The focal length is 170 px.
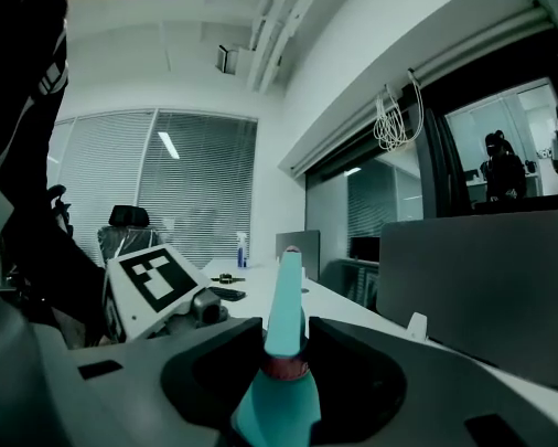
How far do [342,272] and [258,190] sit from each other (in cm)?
130.6

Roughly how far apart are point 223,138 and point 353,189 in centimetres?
146.3

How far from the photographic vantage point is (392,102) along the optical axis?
64.6 cm

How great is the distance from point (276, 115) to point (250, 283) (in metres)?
1.914

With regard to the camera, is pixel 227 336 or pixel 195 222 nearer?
pixel 227 336

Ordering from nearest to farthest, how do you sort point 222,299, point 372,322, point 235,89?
point 372,322, point 222,299, point 235,89

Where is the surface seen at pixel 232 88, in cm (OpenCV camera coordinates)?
(-56.7, -161.8, 170.8)

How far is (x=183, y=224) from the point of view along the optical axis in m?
1.493

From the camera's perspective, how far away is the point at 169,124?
1494mm

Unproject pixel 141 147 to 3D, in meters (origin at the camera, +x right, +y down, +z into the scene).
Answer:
(-1.404, -0.802, 1.391)

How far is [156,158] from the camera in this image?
4.734 ft

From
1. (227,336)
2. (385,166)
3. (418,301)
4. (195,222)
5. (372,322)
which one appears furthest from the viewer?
(195,222)

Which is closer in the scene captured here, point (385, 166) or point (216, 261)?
point (385, 166)

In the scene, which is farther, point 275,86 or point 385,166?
point 275,86

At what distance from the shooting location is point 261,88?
174.3 centimetres

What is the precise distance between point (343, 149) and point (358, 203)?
0.587 m

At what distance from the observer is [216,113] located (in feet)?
5.398

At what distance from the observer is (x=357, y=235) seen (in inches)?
62.60

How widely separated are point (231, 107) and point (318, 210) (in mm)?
1538

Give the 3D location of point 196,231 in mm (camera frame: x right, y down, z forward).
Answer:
(-790, 66, 1525)

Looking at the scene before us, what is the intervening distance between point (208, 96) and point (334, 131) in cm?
153.9

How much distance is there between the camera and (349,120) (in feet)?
3.086

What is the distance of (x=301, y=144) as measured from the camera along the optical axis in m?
1.320
